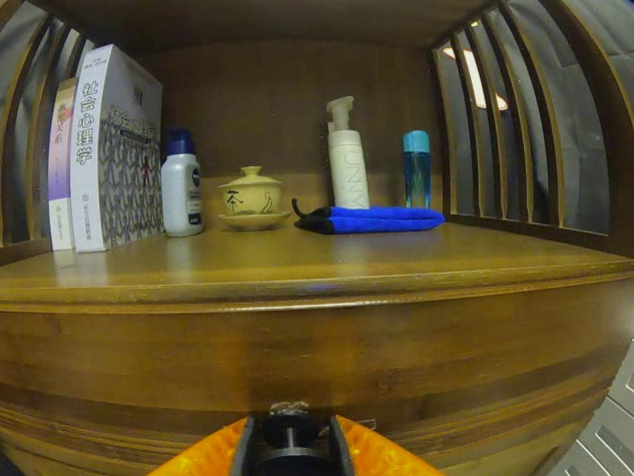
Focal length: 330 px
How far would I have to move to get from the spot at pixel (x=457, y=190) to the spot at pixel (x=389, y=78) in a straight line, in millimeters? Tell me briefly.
Straight line: 259 mm.
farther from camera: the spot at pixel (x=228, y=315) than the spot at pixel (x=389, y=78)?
No
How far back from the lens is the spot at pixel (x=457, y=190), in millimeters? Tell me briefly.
About 495 mm from the camera.
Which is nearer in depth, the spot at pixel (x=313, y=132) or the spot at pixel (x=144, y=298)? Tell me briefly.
The spot at pixel (x=144, y=298), by the look of it.
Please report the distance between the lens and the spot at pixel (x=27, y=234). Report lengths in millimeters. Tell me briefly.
Somewhere near 261 mm.
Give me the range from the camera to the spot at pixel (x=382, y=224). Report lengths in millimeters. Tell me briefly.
Roughly 303 mm.
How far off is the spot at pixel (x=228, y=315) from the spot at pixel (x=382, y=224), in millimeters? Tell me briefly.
approx 219 mm
